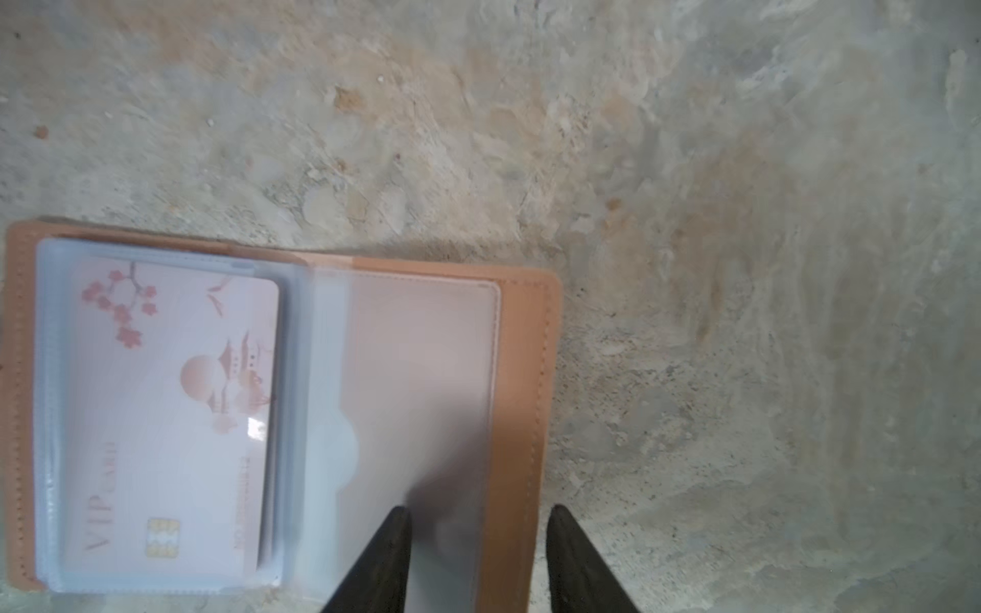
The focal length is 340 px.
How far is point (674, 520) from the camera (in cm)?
13.3
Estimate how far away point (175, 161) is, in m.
0.104
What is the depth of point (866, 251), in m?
0.135
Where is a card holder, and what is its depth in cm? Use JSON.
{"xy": [414, 364], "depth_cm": 10.9}
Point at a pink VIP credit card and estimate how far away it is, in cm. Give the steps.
Position in the image: (171, 330)
Opposite edges: (152, 574), (176, 267)
Size in the image = sqrt((176 - 152)**2 + (574 - 267)**2) = 308 px
Physical size ~ 8.5 cm
Distance from the camera = focal length * physical size / size in the image = 340 * 8.5 / 308 = 9.4 cm
